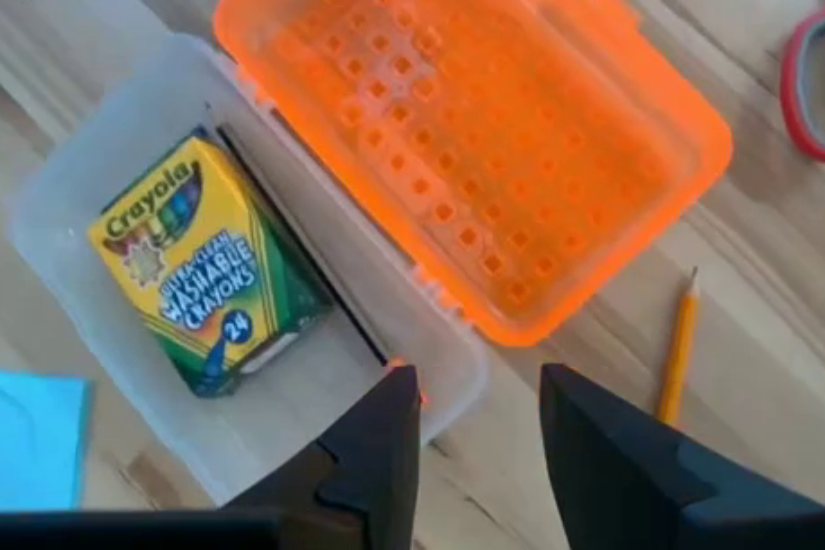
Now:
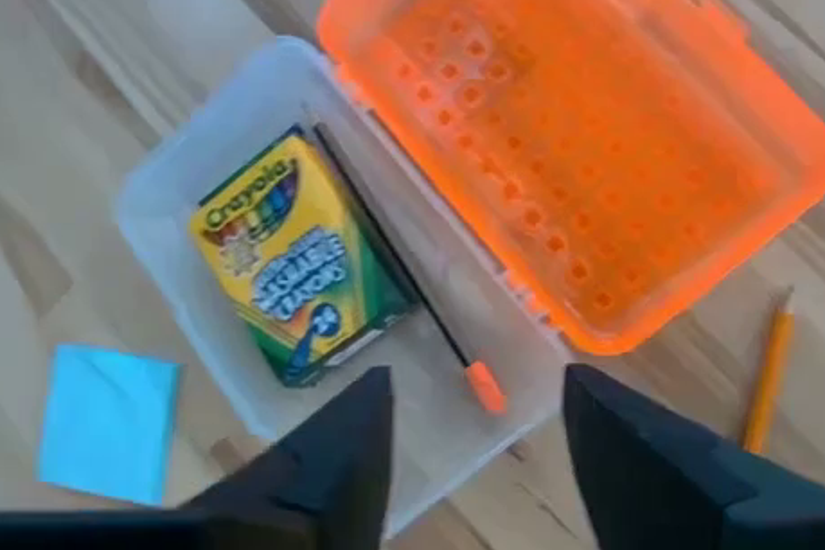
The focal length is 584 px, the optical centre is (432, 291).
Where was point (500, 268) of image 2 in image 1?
[411, 265]
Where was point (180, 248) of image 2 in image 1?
[81, 260]
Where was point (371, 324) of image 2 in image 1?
[283, 328]
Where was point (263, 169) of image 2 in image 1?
[164, 174]
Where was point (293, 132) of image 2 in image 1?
[196, 133]
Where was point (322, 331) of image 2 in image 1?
[234, 338]
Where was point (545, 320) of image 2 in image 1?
[458, 315]
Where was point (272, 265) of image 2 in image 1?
[178, 272]
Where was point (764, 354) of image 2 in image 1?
[672, 335]
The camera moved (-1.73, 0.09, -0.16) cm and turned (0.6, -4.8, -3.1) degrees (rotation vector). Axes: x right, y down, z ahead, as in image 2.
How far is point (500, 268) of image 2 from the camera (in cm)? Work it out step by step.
Same point in image 1: (411, 265)
Lens distortion: small
With the camera's turn undone = (411, 265) rotated by (-0.6, 4.8, 3.1) degrees = (461, 271)
Shift in x = 461 - 500 = -39 px
Pixels from centre = 461 - 432 = 29 px
Depth = (focal length * move right - pixels from centre * move ahead) / shift = (584 * (-1.73) - 29 * (-0.16)) / (-39) = (-1010.32 - (-4.64)) / (-39) = -1005.68 / (-39) = 25.8 cm
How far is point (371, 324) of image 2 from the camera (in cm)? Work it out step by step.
Same point in image 1: (283, 328)
Lens distortion: small
With the camera's turn undone = (283, 328) rotated by (-0.6, 4.8, 3.1) degrees = (332, 327)
Shift in x = 332 - 371 = -39 px
Pixels from centre = 332 - 432 = -100 px
Depth = (focal length * move right - pixels from centre * move ahead) / shift = (584 * (-1.73) - (-100) * (-0.16)) / (-39) = (-1010.32 - 16) / (-39) = -1026.32 / (-39) = 26.3 cm
